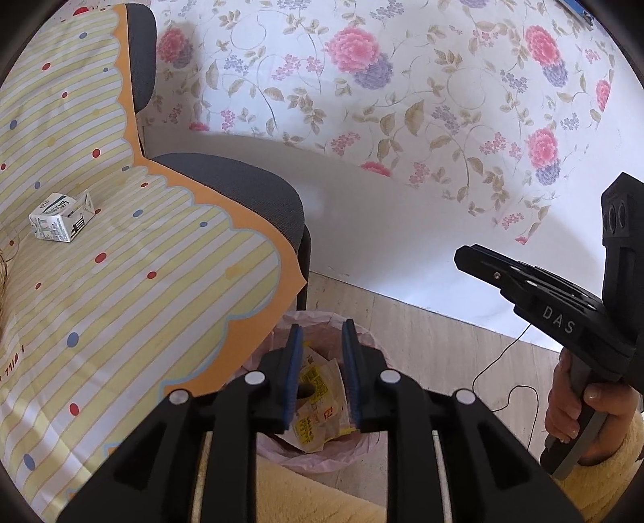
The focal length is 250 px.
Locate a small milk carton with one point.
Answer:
(62, 219)

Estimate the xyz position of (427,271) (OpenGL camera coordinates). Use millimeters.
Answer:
(334, 0, -729)

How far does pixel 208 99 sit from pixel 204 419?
697 mm

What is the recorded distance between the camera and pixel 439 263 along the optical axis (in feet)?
2.282

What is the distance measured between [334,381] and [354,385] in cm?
40.1

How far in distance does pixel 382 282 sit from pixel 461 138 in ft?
1.698

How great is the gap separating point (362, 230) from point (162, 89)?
74.3 cm

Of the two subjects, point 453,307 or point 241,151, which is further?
point 453,307

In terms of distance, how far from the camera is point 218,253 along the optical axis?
217 millimetres

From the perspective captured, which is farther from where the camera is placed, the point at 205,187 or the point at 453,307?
the point at 453,307

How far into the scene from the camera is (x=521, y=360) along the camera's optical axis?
785mm

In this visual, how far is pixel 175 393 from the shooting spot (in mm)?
65

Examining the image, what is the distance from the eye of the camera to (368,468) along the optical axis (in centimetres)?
48.3

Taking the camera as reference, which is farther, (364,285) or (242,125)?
(364,285)

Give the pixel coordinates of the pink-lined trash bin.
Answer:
[281,451]

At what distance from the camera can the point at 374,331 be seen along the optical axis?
2.489ft

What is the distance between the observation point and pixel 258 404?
6.9 cm

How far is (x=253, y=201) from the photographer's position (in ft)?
0.896

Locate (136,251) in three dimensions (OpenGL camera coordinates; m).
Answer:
(-0.186, 0.020, -0.199)

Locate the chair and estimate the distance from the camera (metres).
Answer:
[241, 181], 0.296 metres
